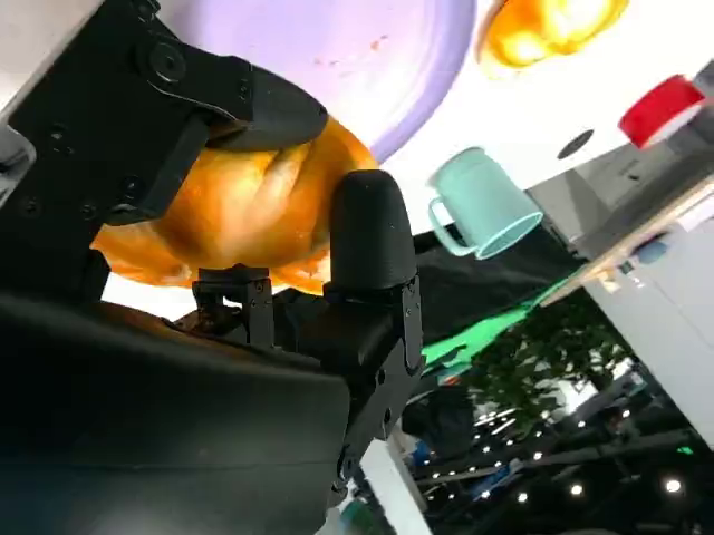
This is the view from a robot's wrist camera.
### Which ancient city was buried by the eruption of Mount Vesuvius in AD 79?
Pompeii

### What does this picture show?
It shows a tilted close-up view of a robot gripper working at a white table with tableware and food-like items, in a large indoor space.

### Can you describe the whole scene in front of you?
My black gripper is at a shiny orange-brown, bread-like item on a white tabletop, beside a purple plate. A similar item, a pale green mug and a red cylindrical object are also on or near the table. Beyond the table there is green foliage and a dark indoor space with many small bright lights.

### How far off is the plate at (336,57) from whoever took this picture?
~0.25 metres

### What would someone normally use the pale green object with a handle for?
It is normally used for drinking beverages.

